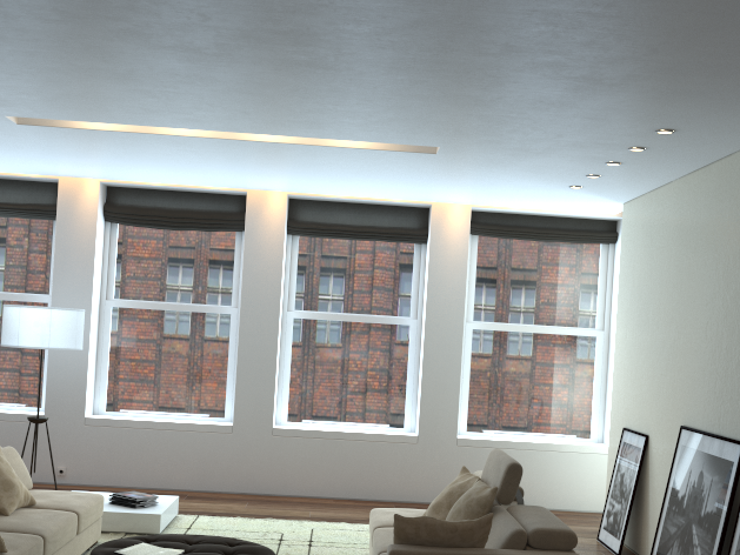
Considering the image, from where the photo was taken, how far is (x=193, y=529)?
27.0 feet

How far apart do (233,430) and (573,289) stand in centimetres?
379

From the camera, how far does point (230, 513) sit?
918 centimetres

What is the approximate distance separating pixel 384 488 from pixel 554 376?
2.13 m

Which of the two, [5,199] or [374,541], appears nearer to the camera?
[374,541]

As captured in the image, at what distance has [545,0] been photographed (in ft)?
13.5

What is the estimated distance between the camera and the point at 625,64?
4938mm

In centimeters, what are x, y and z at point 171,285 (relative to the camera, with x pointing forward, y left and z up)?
(1074, 203, -8)

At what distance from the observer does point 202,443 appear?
10.3 meters

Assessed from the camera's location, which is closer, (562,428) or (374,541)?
(374,541)

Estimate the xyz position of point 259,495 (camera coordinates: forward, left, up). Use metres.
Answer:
(10.26, 1.09, -2.16)

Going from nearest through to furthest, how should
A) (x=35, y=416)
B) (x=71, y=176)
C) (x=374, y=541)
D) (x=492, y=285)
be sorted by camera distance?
(x=374, y=541) → (x=35, y=416) → (x=71, y=176) → (x=492, y=285)

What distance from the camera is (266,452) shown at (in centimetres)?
1030

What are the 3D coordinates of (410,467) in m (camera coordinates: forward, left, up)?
(10.34, -0.40, -1.90)

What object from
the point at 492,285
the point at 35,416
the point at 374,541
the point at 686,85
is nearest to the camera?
the point at 686,85

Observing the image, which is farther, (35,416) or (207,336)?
(207,336)

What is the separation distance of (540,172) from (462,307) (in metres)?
2.60

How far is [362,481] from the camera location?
10317mm

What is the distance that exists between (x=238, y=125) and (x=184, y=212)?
374 cm

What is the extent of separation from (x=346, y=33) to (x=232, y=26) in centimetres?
51

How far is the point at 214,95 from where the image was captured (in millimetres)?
6212

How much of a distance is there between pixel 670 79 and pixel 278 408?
6448 mm

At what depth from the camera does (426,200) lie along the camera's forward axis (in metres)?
10.2
